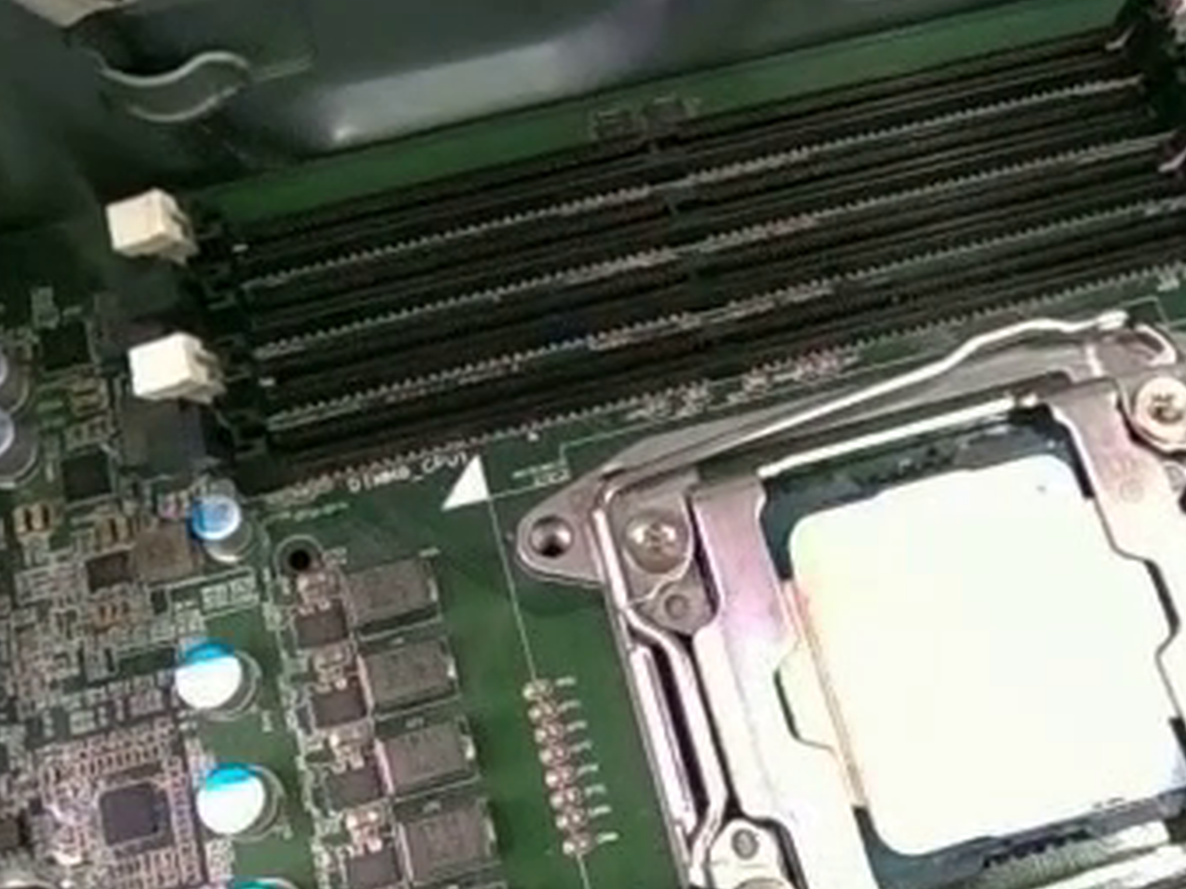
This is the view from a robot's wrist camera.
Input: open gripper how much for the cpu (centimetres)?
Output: 4.4cm.
